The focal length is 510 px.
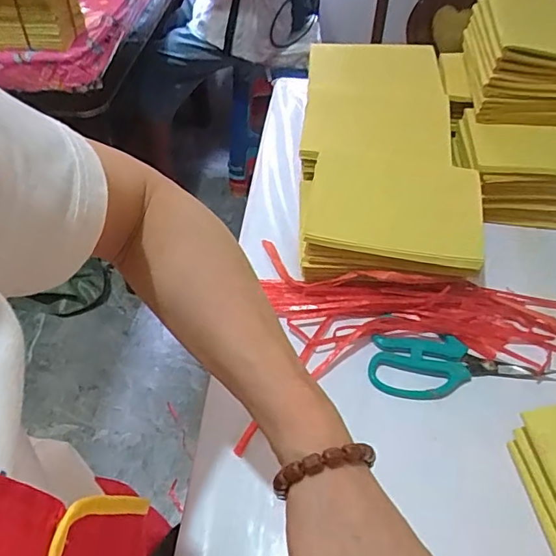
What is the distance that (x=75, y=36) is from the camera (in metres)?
1.074

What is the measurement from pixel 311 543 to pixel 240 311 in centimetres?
11.9

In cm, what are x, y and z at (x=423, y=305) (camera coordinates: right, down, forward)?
(13.6, 2.6, 48.7)

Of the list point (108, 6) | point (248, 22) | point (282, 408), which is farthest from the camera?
point (248, 22)

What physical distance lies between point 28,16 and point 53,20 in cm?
4.8

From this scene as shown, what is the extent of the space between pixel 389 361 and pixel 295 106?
0.463 meters

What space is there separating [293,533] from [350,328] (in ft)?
0.862

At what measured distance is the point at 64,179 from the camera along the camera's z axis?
0.761 feet

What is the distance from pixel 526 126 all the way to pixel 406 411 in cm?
35.7

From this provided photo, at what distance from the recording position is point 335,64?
2.185ft

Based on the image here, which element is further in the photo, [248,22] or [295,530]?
[248,22]

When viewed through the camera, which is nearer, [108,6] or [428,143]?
[428,143]

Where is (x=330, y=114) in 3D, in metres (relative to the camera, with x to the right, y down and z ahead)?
(0.062, -0.193, 0.603)

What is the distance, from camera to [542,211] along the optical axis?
1.865 feet

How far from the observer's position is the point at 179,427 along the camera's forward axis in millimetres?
1390

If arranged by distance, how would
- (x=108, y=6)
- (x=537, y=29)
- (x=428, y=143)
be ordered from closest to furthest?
1. (x=428, y=143)
2. (x=537, y=29)
3. (x=108, y=6)

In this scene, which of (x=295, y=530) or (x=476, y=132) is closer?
(x=295, y=530)

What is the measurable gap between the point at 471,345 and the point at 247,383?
283 mm

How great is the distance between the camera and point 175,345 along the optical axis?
153.2 centimetres

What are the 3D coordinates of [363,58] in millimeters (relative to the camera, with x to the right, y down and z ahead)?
(111, -286, 662)

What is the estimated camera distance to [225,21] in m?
1.505

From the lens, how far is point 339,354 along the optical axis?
1.524 feet

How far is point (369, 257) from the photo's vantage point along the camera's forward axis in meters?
0.478
